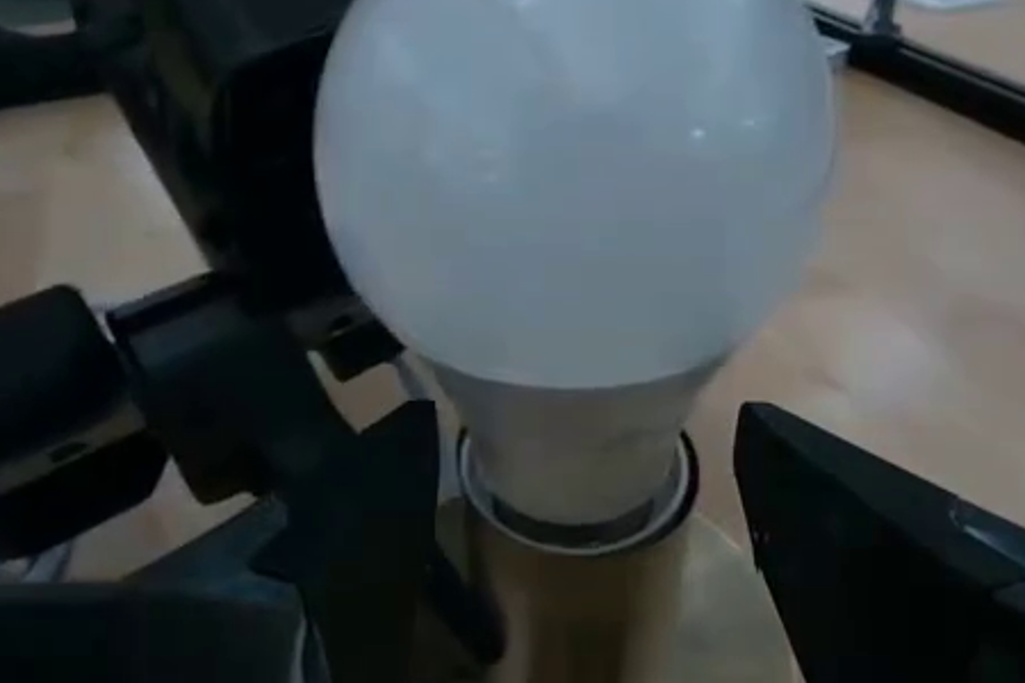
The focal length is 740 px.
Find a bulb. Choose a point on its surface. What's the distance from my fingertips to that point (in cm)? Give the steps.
Where the fingertips would meet: pixel (586, 433), depth ≈ 10.9 cm
Bulb: pixel (577, 103), depth ≈ 6.7 cm
Forward = object depth - fingertip depth = 6.7 - 10.9 = -4.2 cm
Right of the fingertips ≈ -0.5 cm
Down from the fingertips ≈ -3.7 cm
Total distance = sqrt(forward^2 + right^2 + down^2) = sqrt((-4.2)^2 + (-0.5)^2 + (-3.7)^2) = 5.6 cm
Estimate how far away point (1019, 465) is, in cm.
21.6
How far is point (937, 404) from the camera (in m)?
0.24
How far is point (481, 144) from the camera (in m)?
0.07
